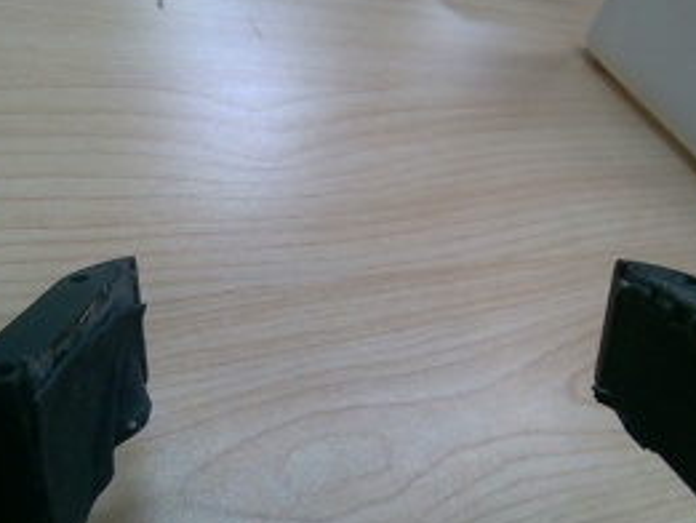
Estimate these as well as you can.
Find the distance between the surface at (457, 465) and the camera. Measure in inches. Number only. 4.9
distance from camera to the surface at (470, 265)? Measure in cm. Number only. 16.8
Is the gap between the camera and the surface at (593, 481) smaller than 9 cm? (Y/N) N.
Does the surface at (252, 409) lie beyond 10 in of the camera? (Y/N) N.
